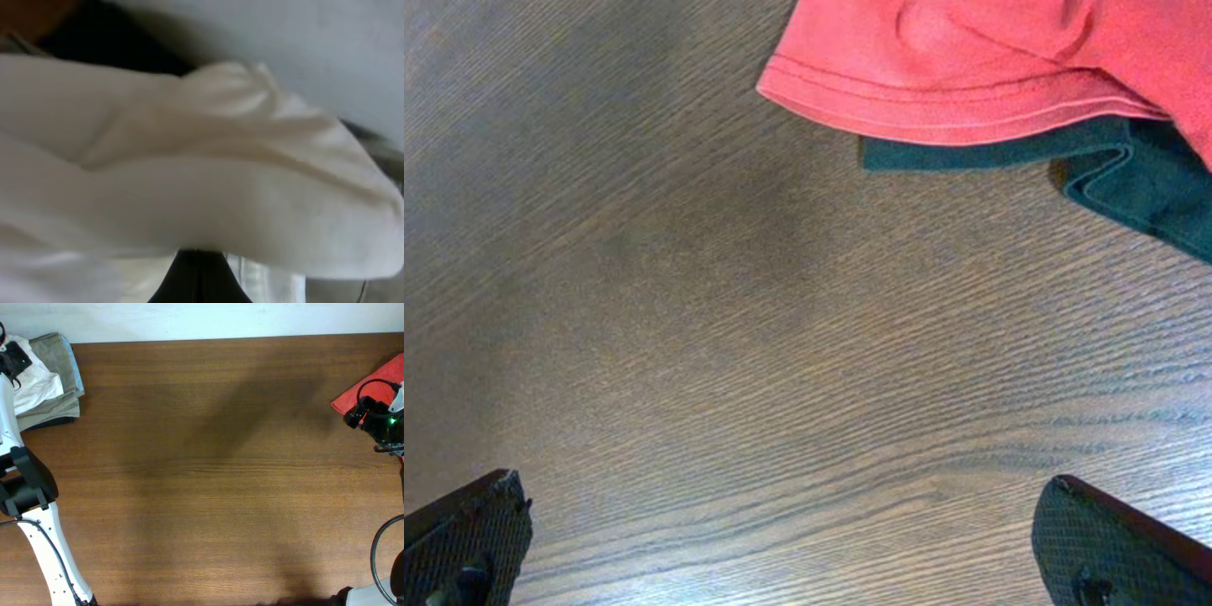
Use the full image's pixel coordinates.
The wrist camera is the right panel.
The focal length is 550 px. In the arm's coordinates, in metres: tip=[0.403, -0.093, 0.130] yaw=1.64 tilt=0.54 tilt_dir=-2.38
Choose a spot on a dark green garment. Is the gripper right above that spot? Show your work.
Dark green garment: at (1198, 212)
Going straight down, the gripper lands at: (903, 381)
Offset right in the picture ≈ 0.098 m
Offset up in the picture ≈ 0.063 m
Picture right, in the arm's axes = (cos(yaw), sin(yaw)) = (cos(1.64), sin(1.64)) = (-0.069, 0.998)
Picture up, in the arm's axes = (-sin(yaw), cos(yaw)) = (-0.998, -0.069)
Move = offset right × picture right + offset up × picture up = 0.098 × (-0.069, 0.998) + 0.063 × (-0.998, -0.069) = (-0.070, 0.093) m
Target = tip + move = (0.403, -0.093) + (-0.070, 0.093) = (0.333, 0.000) m
Distance to move = √((-0.070)² + 0.093²) = 0.116 m
Lined up (within 0.02 m)? 0.116 ≥ 0.02, so no
